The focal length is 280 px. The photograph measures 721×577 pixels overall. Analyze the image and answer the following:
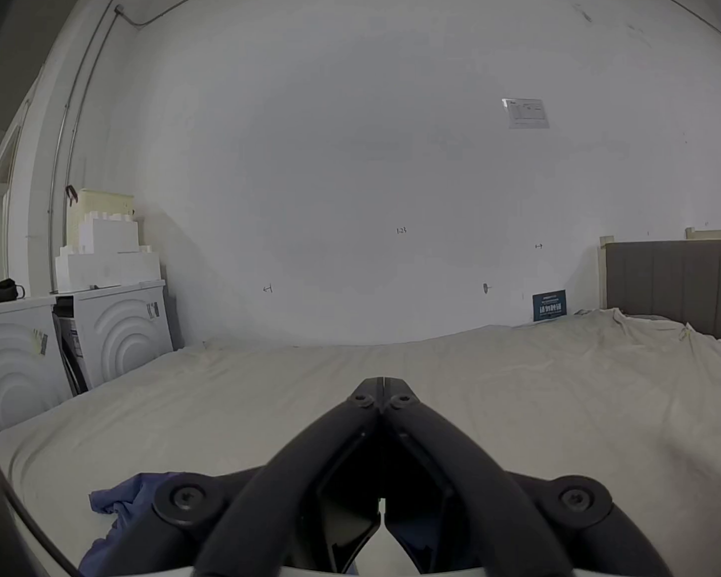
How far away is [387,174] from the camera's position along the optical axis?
1.138 m

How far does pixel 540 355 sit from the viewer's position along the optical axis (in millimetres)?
727

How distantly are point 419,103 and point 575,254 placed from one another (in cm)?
100.5

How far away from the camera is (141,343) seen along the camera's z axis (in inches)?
42.32

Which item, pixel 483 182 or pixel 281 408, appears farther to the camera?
pixel 483 182

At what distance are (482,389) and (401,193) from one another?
83.6 centimetres

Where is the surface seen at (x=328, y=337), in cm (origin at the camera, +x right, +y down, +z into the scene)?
(-14.3, 22.0, 126.4)

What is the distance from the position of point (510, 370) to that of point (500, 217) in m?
0.688

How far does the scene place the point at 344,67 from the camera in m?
1.096

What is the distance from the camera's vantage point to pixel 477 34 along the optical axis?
0.955 m

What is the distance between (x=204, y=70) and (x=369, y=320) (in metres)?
1.762

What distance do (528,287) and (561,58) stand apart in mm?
1269

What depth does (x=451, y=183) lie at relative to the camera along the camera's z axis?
3.607 ft

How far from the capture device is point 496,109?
101.3cm

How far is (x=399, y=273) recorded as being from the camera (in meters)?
1.182

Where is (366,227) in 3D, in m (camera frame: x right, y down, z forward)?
(0.023, -0.259, 1.181)

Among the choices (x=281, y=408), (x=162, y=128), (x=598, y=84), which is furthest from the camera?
(x=162, y=128)

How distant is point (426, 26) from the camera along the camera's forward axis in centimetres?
99.2

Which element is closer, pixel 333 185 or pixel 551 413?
pixel 551 413

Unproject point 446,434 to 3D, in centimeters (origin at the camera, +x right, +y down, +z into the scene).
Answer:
(2.4, 4.3, 7.4)

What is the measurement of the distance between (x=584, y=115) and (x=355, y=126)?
1175mm

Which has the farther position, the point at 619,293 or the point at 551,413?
the point at 619,293

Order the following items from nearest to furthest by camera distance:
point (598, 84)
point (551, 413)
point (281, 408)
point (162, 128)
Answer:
point (551, 413)
point (281, 408)
point (598, 84)
point (162, 128)
